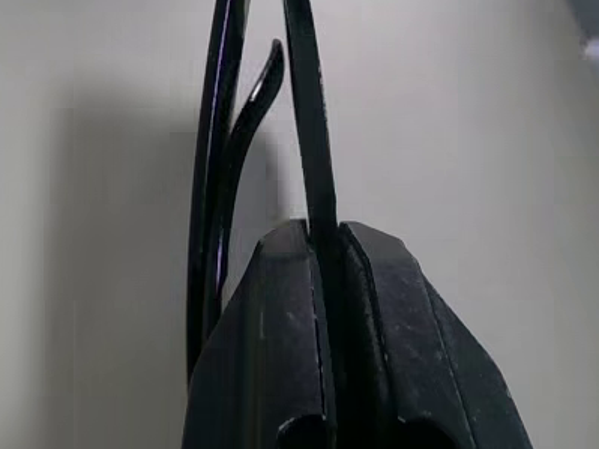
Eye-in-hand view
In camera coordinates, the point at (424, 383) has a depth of 6 centimetres.
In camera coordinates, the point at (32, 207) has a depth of 12 centimetres.
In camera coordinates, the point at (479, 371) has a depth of 7 centimetres.
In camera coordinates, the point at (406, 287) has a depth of 7 centimetres.
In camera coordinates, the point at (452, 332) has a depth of 7 centimetres.
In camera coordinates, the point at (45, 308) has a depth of 11 centimetres.
